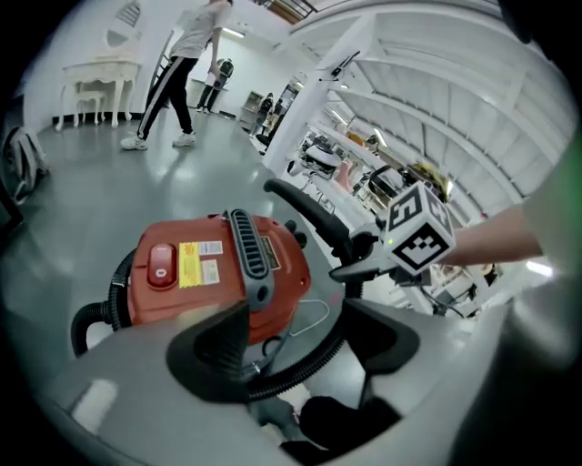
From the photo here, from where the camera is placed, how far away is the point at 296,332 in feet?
1.710

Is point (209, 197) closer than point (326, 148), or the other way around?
point (209, 197)

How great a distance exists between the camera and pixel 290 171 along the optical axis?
4.112 feet

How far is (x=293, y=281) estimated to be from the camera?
0.187 meters

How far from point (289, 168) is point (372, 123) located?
1121 mm

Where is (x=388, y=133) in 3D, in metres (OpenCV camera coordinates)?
(0.982, -1.045, 1.084)

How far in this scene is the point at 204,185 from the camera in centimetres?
81.5

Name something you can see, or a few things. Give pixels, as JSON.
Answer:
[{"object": "person", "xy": [185, 64]}, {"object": "hose", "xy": [308, 359]}]

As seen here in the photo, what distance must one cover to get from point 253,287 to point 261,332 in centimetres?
6.9

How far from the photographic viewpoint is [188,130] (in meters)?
0.919

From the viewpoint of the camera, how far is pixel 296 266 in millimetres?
206

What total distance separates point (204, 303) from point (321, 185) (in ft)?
3.659

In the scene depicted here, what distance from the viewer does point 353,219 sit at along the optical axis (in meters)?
0.865

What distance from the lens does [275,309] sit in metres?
0.154

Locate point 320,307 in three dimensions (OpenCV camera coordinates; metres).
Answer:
(0.137, 0.401, 0.679)

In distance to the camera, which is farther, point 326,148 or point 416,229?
point 326,148

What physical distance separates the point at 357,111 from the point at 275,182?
1670 millimetres

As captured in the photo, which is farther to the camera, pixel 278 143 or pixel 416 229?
pixel 278 143
